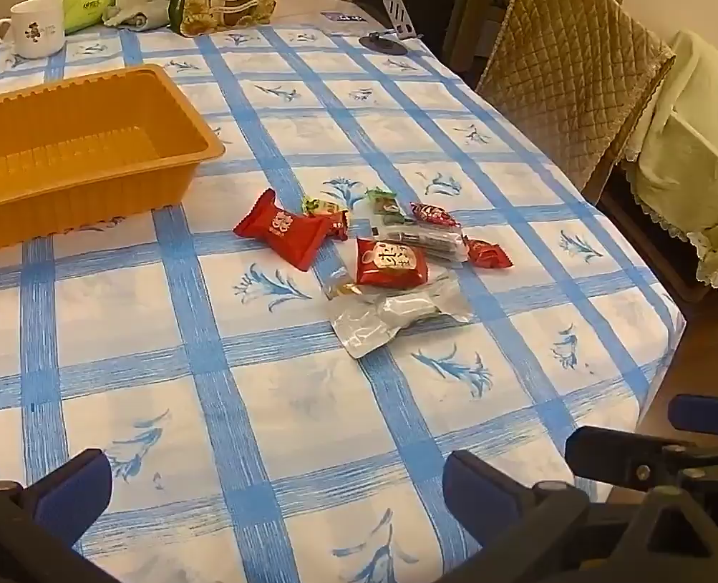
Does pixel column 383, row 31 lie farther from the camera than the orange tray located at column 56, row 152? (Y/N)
Y

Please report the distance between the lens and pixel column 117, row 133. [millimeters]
528 mm from the camera.

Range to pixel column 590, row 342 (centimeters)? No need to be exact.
About 46 cm from the camera.

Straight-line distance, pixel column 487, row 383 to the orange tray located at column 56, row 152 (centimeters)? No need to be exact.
~48 cm

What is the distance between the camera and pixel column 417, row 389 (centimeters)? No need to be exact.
Looks like 38 cm.

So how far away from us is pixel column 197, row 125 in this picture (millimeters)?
It's 447 mm away.

